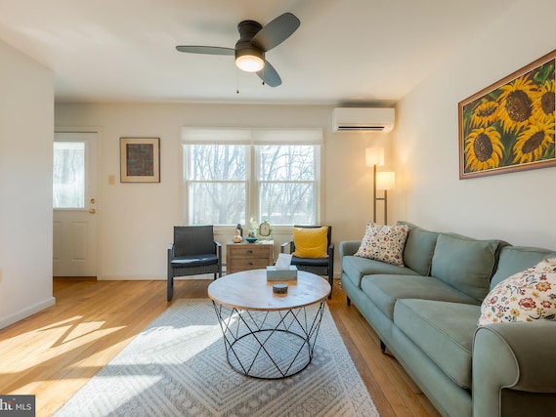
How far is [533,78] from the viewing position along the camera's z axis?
1.76 metres

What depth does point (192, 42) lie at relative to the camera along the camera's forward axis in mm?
2441

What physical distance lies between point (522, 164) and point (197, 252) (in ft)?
11.1

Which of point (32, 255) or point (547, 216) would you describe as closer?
point (547, 216)

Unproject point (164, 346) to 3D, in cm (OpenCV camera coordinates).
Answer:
(-88, 108, 214)

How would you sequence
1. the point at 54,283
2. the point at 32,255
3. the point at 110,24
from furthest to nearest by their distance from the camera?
the point at 54,283
the point at 32,255
the point at 110,24

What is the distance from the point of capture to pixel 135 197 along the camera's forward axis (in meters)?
3.95

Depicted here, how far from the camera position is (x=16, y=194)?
2606 millimetres

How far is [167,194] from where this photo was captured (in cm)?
396

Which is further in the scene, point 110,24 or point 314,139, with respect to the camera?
point 314,139

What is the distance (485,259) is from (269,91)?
2.90 m

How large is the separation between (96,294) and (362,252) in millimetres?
3189

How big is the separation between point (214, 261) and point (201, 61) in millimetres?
2163

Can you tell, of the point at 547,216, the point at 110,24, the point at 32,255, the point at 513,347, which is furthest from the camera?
the point at 32,255

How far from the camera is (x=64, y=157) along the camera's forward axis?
3959 mm

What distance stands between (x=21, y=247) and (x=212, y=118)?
2638mm

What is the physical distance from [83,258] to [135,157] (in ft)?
5.36

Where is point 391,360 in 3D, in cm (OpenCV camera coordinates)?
(81, 109, 194)

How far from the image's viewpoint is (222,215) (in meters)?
4.05

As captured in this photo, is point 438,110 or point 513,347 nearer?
point 513,347

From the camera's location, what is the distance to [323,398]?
1.57 meters

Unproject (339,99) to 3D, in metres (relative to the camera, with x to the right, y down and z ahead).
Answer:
(0.85, -1.51, 3.75)

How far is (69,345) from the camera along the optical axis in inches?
85.2
